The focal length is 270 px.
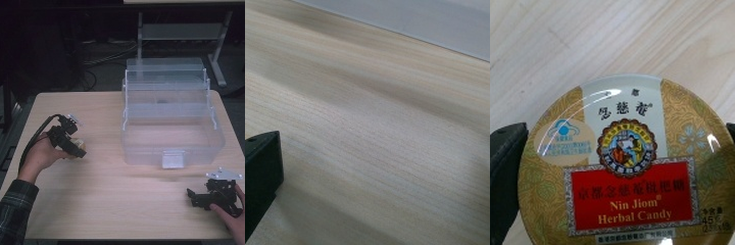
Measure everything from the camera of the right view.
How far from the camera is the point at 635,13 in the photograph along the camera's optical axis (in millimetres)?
180

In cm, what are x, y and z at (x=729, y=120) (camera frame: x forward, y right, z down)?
(17.7, 7.5, -0.1)

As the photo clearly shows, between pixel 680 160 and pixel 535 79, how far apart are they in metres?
0.123

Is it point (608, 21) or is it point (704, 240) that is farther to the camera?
point (608, 21)

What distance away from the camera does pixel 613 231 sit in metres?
0.076

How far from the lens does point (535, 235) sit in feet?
0.247

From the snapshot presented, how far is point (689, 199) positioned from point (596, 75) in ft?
0.377

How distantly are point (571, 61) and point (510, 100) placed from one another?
0.152 ft

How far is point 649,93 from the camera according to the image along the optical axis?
0.079 metres

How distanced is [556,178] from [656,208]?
0.029 m

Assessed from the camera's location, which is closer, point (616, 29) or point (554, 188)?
point (554, 188)

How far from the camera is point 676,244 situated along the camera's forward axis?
76 mm

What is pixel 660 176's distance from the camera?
77 millimetres

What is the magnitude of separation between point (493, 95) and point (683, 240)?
0.144 meters

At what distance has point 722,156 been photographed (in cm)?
7.9

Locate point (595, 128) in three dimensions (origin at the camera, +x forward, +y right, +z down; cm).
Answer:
(7.8, -0.5, 0.2)

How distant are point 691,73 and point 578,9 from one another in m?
0.085

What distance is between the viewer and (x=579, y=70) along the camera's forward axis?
0.573ft

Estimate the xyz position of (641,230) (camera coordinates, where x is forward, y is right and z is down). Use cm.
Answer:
(7.6, 0.8, 3.0)

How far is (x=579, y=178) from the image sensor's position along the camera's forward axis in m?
0.076

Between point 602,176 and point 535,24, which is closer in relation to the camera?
point 602,176
